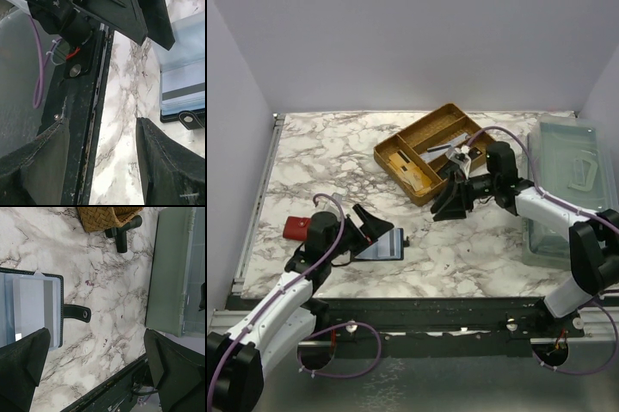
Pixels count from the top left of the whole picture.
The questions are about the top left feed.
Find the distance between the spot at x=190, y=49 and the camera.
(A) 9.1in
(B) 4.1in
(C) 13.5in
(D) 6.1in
C
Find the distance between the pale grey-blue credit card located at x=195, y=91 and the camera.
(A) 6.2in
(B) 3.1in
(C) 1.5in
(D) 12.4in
D
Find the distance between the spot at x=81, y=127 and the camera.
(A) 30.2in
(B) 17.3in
B
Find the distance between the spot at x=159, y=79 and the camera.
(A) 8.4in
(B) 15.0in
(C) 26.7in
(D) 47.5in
B
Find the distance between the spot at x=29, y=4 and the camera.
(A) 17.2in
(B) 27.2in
A
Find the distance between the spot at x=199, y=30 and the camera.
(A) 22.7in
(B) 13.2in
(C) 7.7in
B
